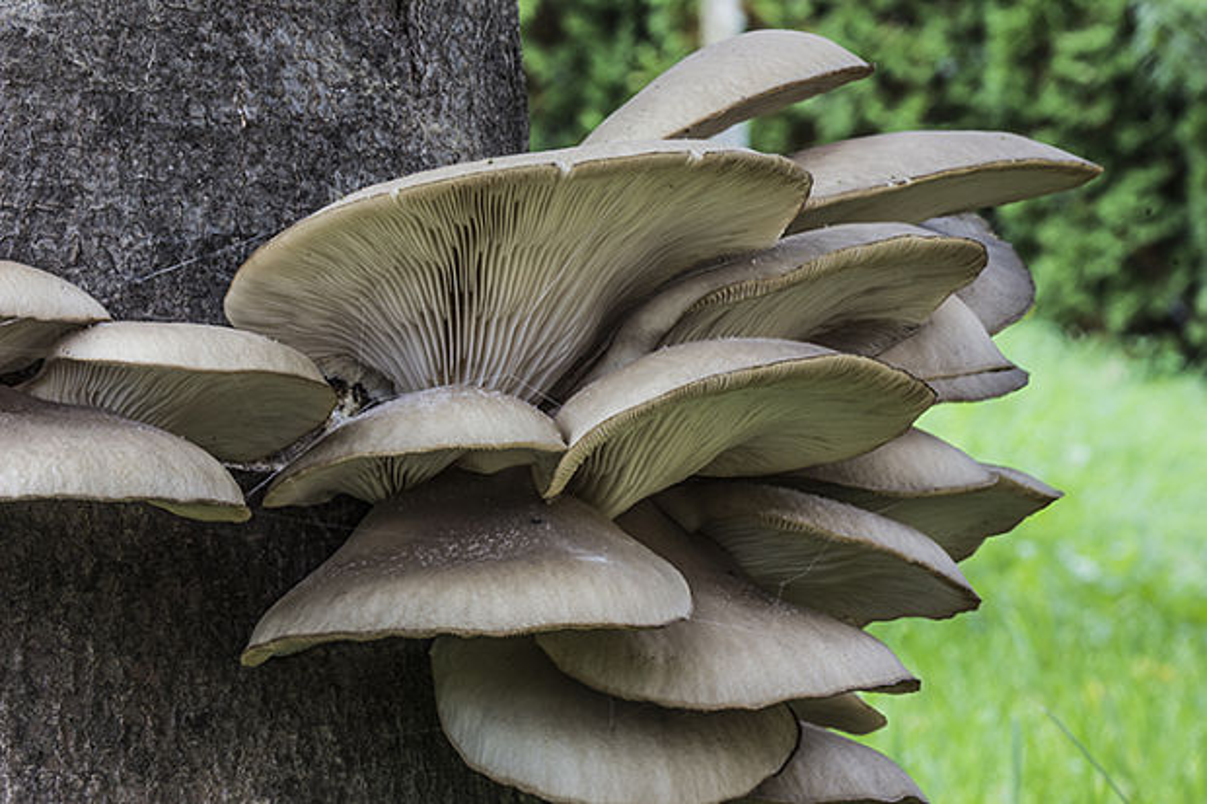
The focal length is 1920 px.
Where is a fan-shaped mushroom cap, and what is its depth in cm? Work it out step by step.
Position in the image: (507, 259)
Edge pixels: (238, 326), (806, 185)
Apparent span = √((806 - 238)² + (326 - 185)²) = 585 px
Real span ≈ 15.5 cm
Distance = focal length · real span / apparent span = 1920 · 15.5 / 585 = 50.9 cm
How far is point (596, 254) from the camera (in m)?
0.517
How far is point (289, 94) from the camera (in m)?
0.523
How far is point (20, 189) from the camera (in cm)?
49.3
